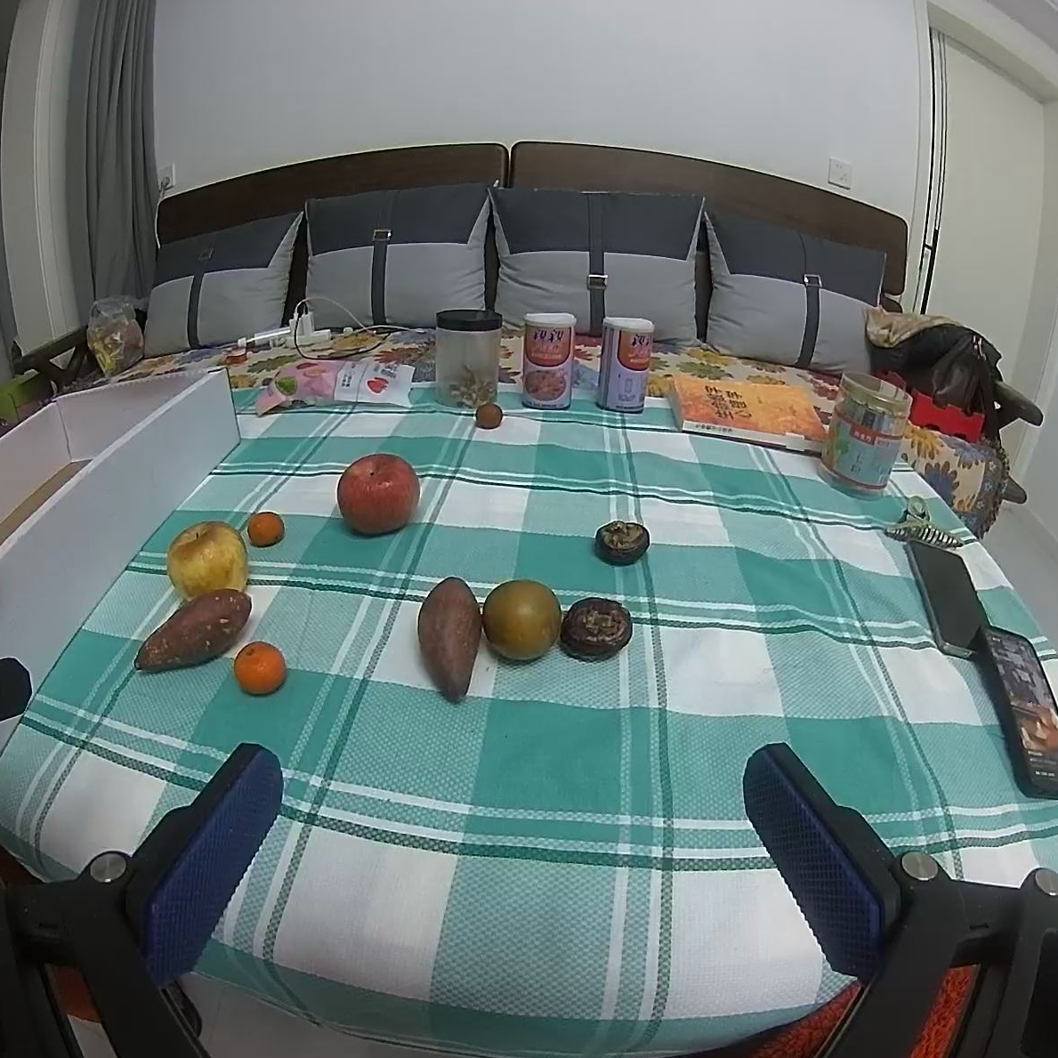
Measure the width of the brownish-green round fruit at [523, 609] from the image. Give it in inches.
Roughly 1.8 inches
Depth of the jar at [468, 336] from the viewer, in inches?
Roughly 24.6 inches
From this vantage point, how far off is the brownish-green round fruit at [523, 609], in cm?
Roughly 31.6 centimetres
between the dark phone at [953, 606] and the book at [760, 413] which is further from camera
The book
